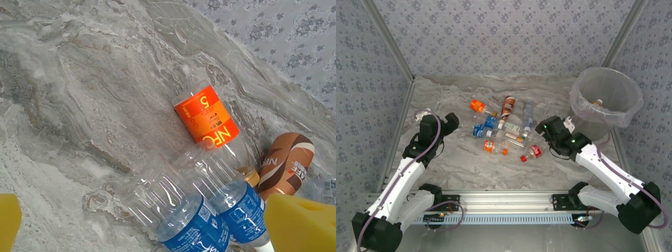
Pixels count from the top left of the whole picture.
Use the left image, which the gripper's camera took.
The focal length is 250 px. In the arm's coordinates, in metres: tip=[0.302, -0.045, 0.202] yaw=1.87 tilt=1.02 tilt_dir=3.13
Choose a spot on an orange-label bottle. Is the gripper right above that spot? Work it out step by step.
Orange-label bottle: at (208, 121)
Going straight down, the gripper lands at: (57, 232)
Gap right in the image: about 0.161 m
Gap up in the image: about 0.132 m
Image right, in the arm's axes = (cos(yaw), sin(yaw)) = (cos(1.87), sin(1.87)) = (-0.295, 0.956)
Image up, in the arm's axes = (-sin(yaw), cos(yaw)) = (-0.956, -0.295)
Move = gap right * image right + gap up * image up = 0.161 * (-0.295, 0.956) + 0.132 * (-0.956, -0.295) = (-0.174, 0.115) m
New position = tip + move = (0.302, -0.045) + (-0.174, 0.115) = (0.128, 0.070) m
Length of the move = sqrt((-0.174)^2 + 0.115^2) = 0.209 m
Lined up (within 0.02 m)? 0.209 >= 0.02, so no
